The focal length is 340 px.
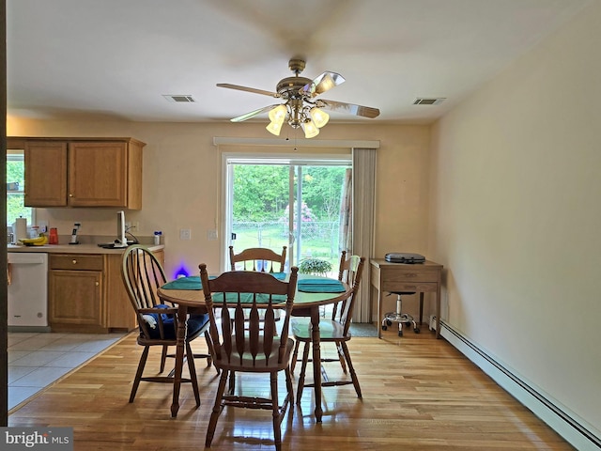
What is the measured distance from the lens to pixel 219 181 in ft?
13.3

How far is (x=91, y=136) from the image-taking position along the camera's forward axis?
13.1 feet

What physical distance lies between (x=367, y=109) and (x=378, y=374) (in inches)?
79.3

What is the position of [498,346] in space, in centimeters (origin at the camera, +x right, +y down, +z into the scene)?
(151, 92, 260)

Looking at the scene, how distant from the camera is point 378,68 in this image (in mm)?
2566

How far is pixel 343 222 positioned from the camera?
13.5 feet

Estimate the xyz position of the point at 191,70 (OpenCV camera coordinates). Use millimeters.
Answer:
(-852, -1204, 2645)

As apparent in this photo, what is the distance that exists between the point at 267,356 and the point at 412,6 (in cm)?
202

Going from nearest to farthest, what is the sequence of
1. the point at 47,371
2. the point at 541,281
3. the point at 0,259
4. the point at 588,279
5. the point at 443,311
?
the point at 0,259
the point at 588,279
the point at 541,281
the point at 47,371
the point at 443,311

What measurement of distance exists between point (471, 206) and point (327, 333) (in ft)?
5.83

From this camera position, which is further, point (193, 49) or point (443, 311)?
point (443, 311)

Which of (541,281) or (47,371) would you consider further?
(47,371)

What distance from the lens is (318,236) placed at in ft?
13.7

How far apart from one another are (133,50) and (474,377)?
349 centimetres

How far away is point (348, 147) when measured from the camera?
403 centimetres

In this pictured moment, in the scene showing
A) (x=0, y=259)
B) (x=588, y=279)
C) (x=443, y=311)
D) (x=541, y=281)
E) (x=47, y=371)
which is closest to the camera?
(x=0, y=259)

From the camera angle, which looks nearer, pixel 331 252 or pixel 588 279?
pixel 588 279

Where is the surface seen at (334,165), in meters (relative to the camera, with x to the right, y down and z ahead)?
(0.42, -0.73, 4.14)

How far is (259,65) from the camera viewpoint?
254 centimetres

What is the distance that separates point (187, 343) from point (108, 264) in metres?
1.77

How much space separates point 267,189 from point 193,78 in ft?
5.37

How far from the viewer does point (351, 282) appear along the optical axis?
275cm

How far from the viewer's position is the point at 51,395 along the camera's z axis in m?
2.31
